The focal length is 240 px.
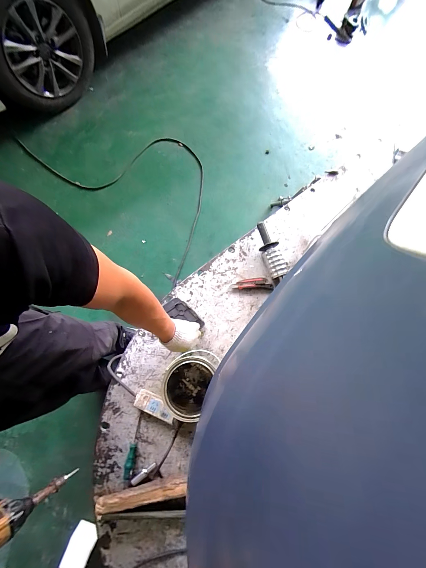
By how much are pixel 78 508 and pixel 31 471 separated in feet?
0.906

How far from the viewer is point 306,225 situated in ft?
3.197

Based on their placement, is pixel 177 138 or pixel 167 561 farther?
pixel 177 138

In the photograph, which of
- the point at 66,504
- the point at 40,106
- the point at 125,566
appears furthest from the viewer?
the point at 40,106

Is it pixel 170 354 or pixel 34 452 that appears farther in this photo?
pixel 34 452

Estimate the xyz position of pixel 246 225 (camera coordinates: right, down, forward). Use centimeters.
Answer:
(21.5, -37.8, 156.6)

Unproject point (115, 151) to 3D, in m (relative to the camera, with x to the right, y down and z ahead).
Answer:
(-0.706, -0.957, 1.752)

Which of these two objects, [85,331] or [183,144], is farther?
[183,144]

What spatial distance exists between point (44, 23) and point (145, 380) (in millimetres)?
1986

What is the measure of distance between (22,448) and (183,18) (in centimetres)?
310.4

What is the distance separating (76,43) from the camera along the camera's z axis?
1514mm

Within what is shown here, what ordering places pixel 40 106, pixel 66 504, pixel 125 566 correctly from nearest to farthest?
1. pixel 125 566
2. pixel 66 504
3. pixel 40 106

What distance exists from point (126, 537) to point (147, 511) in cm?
9.1

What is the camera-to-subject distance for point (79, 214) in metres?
1.765

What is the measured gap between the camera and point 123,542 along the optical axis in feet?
2.185

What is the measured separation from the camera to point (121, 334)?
116.8 cm

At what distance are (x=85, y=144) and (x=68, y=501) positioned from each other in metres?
2.078

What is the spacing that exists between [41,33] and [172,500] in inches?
87.43

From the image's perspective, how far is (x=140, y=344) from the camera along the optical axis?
80.4 cm

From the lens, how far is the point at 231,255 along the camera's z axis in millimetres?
910

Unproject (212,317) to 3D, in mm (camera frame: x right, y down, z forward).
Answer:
(-2, 116, 845)

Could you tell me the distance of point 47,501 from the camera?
1102 mm

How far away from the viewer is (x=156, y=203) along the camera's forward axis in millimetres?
1645
